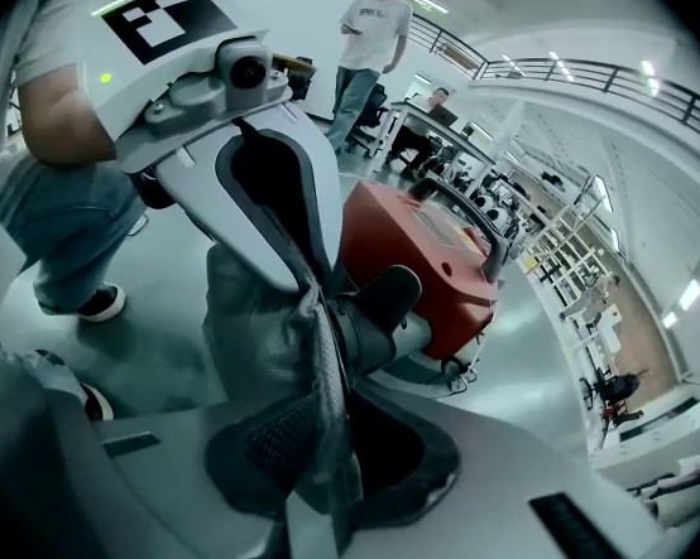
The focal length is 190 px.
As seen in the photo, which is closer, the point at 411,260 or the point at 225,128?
the point at 225,128

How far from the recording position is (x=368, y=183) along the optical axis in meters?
0.196

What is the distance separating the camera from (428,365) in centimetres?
19.7

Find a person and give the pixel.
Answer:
(372, 37)

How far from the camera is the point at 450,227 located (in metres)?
0.234

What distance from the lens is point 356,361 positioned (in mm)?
133

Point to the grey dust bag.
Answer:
(253, 324)

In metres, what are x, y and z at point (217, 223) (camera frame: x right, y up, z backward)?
(-0.061, 0.027, -0.076)

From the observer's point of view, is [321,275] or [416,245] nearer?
[321,275]

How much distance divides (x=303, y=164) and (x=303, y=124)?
0.031 metres

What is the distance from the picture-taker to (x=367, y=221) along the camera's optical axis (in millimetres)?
180

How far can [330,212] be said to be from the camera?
0.104 meters

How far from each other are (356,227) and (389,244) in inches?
1.73

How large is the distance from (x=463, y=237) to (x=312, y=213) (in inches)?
8.60

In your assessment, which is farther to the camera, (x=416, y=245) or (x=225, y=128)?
(x=416, y=245)

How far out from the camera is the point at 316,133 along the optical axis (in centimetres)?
10.4

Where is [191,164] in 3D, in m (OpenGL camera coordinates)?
(-0.076, 0.058, -0.069)

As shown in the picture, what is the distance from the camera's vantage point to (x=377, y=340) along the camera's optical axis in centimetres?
14.0

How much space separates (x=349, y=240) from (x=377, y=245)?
0.125 feet
